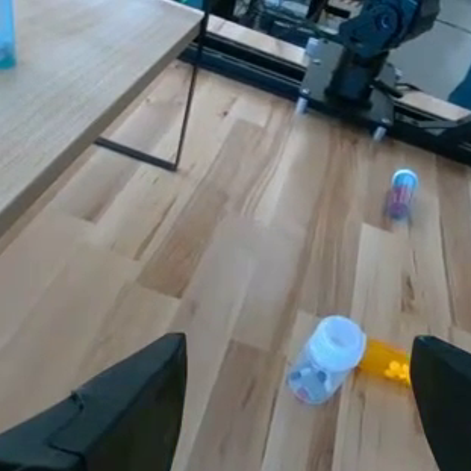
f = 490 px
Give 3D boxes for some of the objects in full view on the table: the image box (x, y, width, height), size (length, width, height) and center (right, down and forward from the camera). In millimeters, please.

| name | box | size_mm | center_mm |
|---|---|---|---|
| clear pill bottle | [286, 315, 81, 89] | [34, 28, 61] | [59, 87, 321] |

